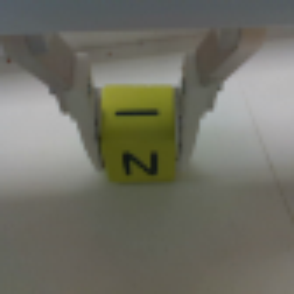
- The yellow block — depth, in cm? A rough figure will do. Reply in plain English.
- From the viewpoint of this photo, the yellow block is 17 cm away.
- For my lab report, what is the width of the yellow block, in cm? A rough figure will do. Reply in plain English.
- The physical width of the yellow block comes out to 3 cm.
